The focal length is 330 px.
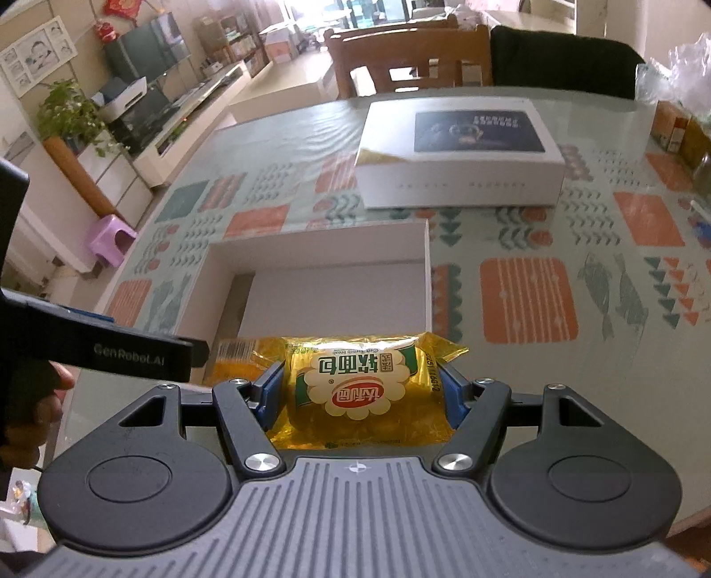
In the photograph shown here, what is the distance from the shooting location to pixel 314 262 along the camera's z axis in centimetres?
36.9

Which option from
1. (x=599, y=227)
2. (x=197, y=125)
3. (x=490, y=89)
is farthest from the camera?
(x=197, y=125)

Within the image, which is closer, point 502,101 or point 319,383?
point 319,383

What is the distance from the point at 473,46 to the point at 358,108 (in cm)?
34.3

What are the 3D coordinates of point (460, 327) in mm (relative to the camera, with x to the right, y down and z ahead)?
(96, 40, 307)

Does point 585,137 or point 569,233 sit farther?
point 585,137

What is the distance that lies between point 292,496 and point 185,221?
579 mm

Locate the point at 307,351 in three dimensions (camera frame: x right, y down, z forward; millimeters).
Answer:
(-21, 25, 124)

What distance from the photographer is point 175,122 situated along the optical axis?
2.235 m

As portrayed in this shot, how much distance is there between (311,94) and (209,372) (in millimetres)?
2093

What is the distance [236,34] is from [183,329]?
4.254 meters

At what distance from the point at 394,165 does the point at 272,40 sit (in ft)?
8.993

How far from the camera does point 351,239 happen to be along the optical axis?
13.12 inches

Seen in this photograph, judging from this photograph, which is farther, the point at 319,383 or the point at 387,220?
the point at 387,220

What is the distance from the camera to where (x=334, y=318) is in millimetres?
333

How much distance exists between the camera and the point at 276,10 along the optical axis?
2.956m

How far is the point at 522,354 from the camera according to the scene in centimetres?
27.6

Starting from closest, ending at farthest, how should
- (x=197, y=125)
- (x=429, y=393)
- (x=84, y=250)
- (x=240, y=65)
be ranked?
(x=429, y=393)
(x=84, y=250)
(x=197, y=125)
(x=240, y=65)

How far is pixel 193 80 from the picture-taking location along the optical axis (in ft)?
9.044

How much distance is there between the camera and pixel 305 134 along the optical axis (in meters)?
0.591

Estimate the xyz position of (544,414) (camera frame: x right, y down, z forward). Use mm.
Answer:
(46, 32, 69)

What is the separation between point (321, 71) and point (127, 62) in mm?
1828

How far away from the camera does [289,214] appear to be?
45.7 cm
